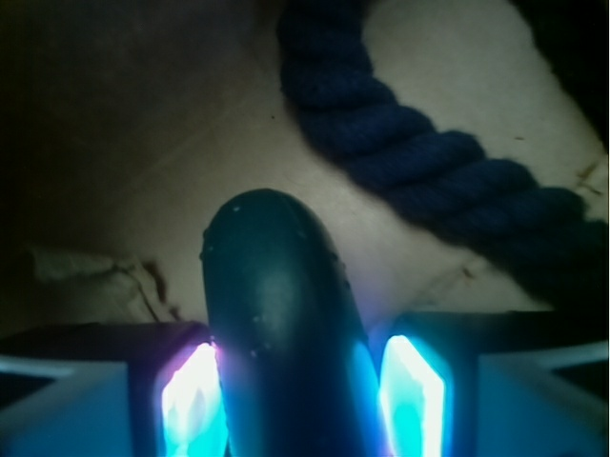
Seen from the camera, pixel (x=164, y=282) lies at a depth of 6.8 cm.
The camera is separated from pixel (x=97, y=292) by 6.4 cm.
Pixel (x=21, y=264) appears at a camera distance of 6.9 cm.
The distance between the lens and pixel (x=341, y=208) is 6.9 cm.
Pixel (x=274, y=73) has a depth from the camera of 7.2 cm.
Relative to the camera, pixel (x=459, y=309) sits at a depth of 6.4 cm.
